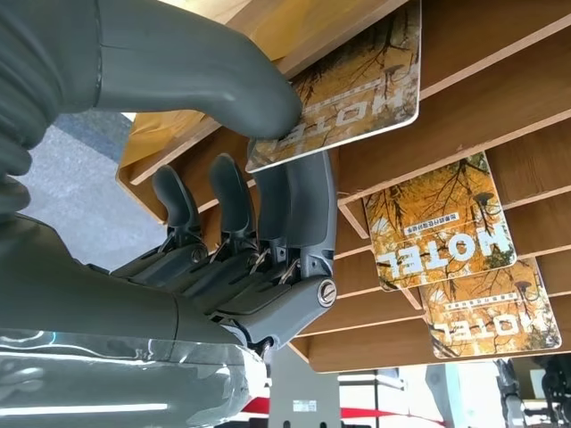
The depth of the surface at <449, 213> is 0.169 m.
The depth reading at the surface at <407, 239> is 0.182 m.
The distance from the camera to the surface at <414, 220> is 0.179 m.
